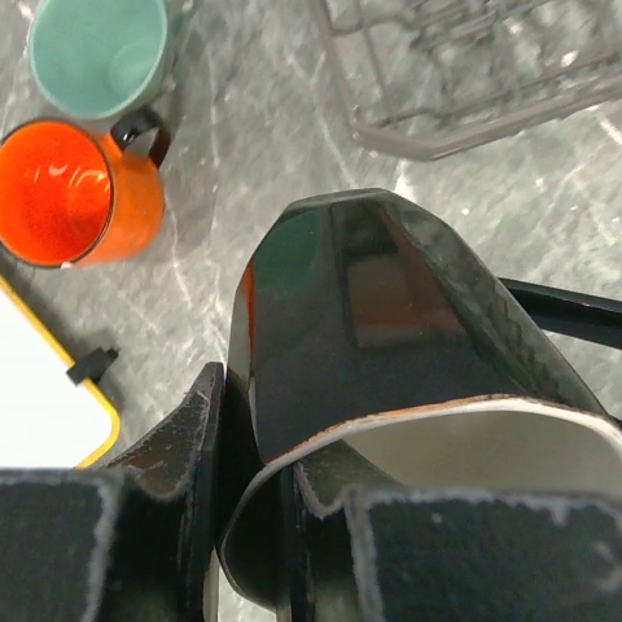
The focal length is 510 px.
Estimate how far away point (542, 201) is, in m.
0.318
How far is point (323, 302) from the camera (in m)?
0.107
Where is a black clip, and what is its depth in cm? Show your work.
Location: (88, 368)
Edge pixels: (75, 383), (109, 348)
Apparent size = sqrt((109 - 75)**2 + (383 - 348)**2) = 49 px
Physical size ~ 3.5 cm
Depth = focal length * physical size / apparent size = 510 * 3.5 / 49 = 36.4 cm
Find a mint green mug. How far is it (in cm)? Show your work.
Location: (99, 52)
Edge pixels: (30, 60), (172, 60)
Apparent size = 172 - 30 = 142 px
Physical size ~ 9.0 cm
Depth = focal length * physical size / apparent size = 510 * 9.0 / 142 = 32.3 cm
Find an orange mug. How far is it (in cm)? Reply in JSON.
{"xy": [73, 200], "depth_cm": 37.8}
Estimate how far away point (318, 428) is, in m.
0.087
